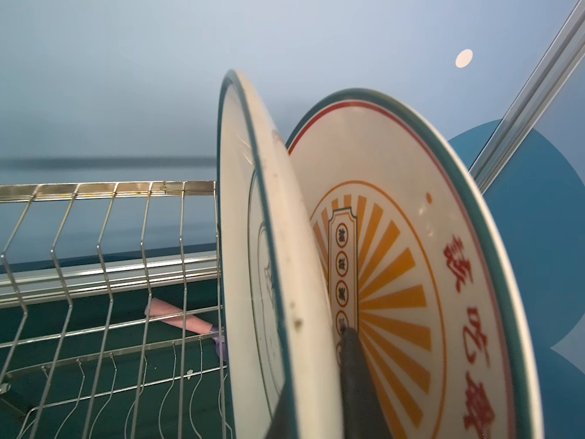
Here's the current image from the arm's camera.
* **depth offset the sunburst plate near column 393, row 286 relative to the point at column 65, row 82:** -7 inches.
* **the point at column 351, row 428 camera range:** 3 inches.
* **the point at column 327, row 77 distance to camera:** 14 inches.
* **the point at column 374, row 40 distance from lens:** 13 inches.
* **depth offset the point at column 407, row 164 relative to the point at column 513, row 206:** -16 inches.
